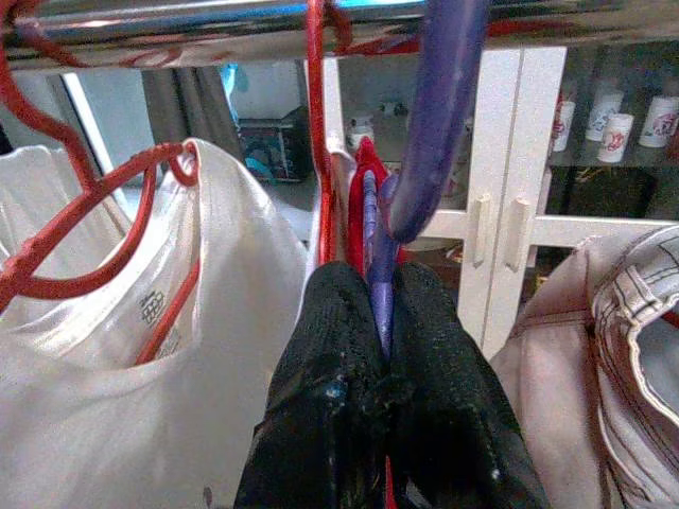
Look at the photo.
Quick one: depth of the point at x=181, y=150? Tell me briefly.
That's 25.3 cm.

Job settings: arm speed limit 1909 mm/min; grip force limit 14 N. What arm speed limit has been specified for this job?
1909 mm/min

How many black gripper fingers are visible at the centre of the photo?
Two black gripper fingers are visible.

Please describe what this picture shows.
A black gripper is positioned at a purple hanger on a metal rail, with pale garments on either side and a white-framed glass cabinet in the background.

Could you check which is nearer to the camera, the rail at x=213, y=22 or the point at x=553, y=401? Tell me briefly.
The rail at x=213, y=22, I think.

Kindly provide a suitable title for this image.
Gripper Reaching for a Hanger on a Clothes Rail.

